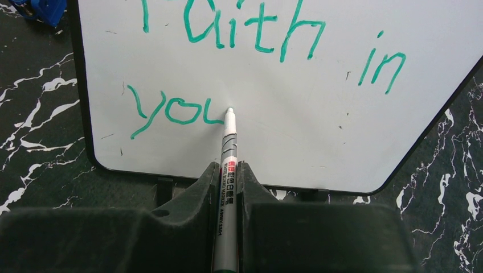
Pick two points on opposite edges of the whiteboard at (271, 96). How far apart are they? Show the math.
Real size ≈ 28.9 cm
Opposite edges: (88, 96), (450, 96)
Apparent size = 450 - 88 = 362 px
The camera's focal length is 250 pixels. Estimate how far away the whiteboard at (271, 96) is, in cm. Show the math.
Depth = focal length × real size / apparent size = 250 × 28.9 / 362 = 20.0 cm
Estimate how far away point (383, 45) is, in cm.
17.5
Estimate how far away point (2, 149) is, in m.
0.221
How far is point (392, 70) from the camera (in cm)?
18.8
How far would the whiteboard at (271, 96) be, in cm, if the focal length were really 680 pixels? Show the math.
Depth = focal length × real size / apparent size = 680 × 28.9 / 362 = 54.3 cm
